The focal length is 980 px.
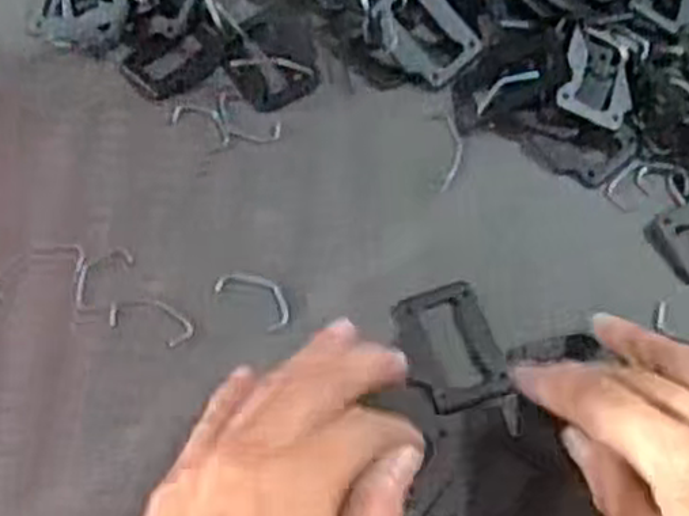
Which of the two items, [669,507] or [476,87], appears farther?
[476,87]

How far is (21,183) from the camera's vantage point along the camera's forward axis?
17.35 inches

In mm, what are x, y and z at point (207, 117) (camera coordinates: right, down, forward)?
(-64, -66, 458)

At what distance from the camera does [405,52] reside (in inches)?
18.11

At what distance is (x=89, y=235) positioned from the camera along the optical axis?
16.82 inches

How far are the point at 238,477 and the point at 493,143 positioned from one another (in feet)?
0.71

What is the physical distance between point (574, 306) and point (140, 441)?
0.18 meters

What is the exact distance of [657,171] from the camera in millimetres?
435

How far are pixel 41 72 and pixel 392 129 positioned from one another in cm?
17.1

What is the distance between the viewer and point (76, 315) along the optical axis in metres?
0.41

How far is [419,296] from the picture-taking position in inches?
16.12

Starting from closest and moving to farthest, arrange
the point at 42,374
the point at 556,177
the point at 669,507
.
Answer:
the point at 669,507 < the point at 42,374 < the point at 556,177

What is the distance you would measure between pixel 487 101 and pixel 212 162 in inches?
5.09

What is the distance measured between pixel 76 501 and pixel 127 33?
0.23m

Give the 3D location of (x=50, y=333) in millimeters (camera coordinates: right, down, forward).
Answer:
(-120, 31, 403)

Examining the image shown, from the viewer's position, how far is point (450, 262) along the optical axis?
417 mm

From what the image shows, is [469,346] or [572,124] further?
[572,124]

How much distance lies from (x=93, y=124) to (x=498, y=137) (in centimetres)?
18.8

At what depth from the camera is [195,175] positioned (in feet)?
1.46

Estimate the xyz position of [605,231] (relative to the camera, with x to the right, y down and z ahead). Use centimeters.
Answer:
(11.3, -1.2, 42.3)

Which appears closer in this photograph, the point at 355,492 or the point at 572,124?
the point at 355,492

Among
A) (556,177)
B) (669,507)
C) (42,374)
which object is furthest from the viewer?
(556,177)

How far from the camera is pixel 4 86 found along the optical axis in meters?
0.47
